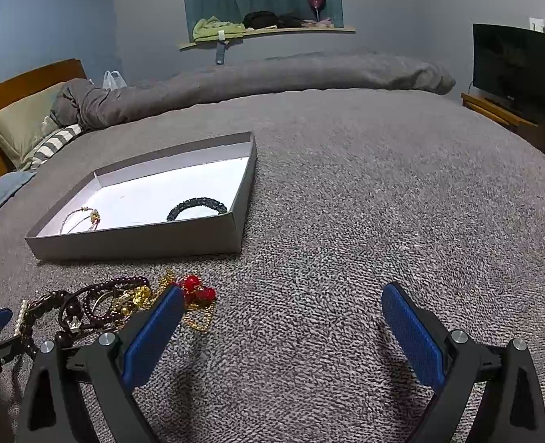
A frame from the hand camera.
For this image, determine the depth of point column 244, row 230. In inches, please.
=> 8.1 inches
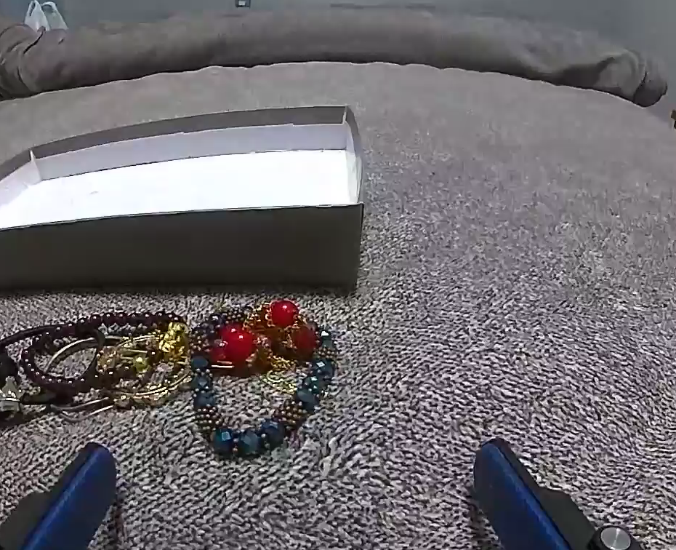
For this image, determine the depth of point column 534, row 159. In inches, please.
=> 13.8 inches
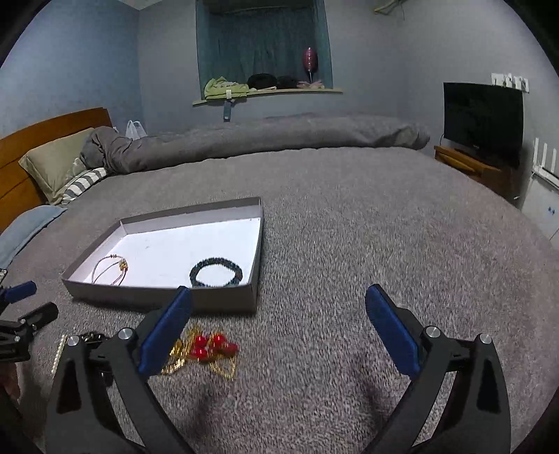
For this image, determine the depth of point column 298, row 301. In inches, please.
=> 7.4 inches
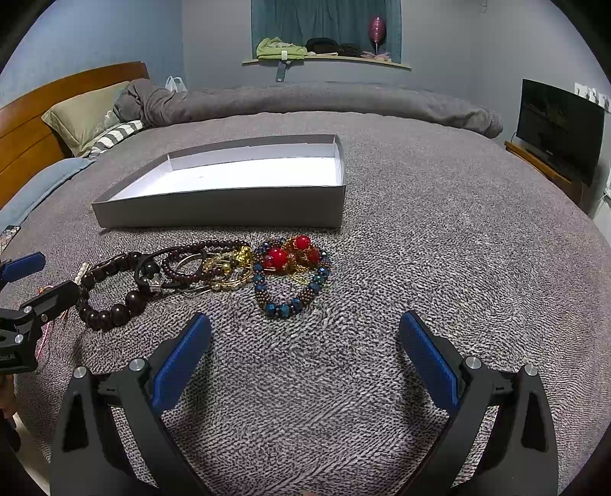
For this image, determine the depth of point column 440, row 143. In inches, please.
=> 17.4 inches
